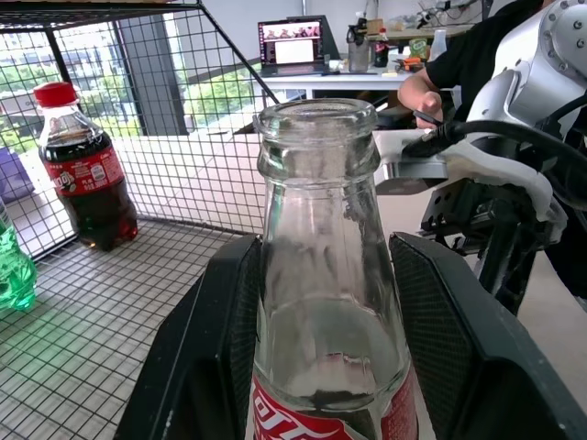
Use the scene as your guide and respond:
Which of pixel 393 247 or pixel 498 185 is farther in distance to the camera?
pixel 498 185

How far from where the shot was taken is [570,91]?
0.212 meters

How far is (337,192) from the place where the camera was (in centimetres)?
9.0

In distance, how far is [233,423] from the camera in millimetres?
67

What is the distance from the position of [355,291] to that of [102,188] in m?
0.313

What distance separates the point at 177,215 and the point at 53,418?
0.239 meters

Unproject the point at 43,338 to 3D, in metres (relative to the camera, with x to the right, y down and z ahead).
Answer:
(-0.181, 0.084, 0.258)

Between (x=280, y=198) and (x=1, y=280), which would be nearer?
(x=280, y=198)

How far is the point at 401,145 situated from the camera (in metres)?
0.169

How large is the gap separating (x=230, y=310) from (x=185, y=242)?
305 millimetres

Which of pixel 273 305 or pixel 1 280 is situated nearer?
pixel 273 305

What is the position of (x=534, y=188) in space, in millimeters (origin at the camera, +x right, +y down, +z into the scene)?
(119, -17, 179)

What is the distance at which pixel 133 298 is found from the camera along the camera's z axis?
0.288m

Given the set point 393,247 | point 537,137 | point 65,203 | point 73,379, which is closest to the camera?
point 393,247

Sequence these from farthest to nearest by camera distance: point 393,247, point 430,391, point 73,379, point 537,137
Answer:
point 73,379 → point 537,137 → point 393,247 → point 430,391

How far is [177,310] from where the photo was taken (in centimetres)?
6.8

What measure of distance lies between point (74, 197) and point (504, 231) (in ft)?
1.112

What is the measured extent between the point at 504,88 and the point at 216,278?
22.8 centimetres

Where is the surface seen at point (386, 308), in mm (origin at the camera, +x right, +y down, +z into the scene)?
(24, 22, 94)

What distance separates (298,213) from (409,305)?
3.6cm

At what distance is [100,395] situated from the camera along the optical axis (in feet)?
0.701

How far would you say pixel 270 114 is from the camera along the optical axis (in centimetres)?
9.1

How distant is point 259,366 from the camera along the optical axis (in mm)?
102
